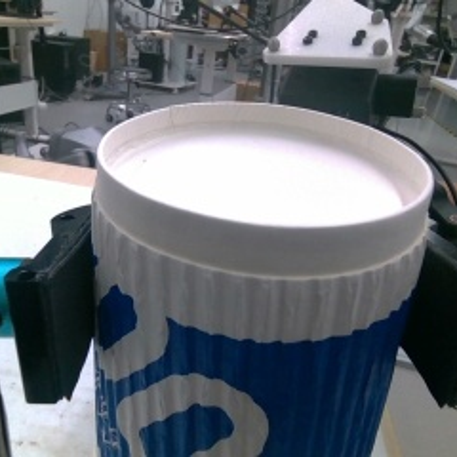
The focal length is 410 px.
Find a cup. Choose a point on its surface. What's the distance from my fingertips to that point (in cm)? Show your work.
Where the fingertips would meet: at (235, 255), depth ≈ 11.4 cm
Cup: at (263, 286), depth ≈ 6.5 cm
Ahead = object depth − fingertip depth = 6.5 − 11.4 = -4.9 cm
Right of the fingertips ≈ 0.0 cm
Down from the fingertips ≈ 0.2 cm
Total distance = √(ahead² + right² + down²) = √((-4.9)² + 0.0² + 0.2²) = 4.9 cm
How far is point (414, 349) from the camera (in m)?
0.09
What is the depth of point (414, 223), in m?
0.07
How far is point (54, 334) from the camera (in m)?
0.08
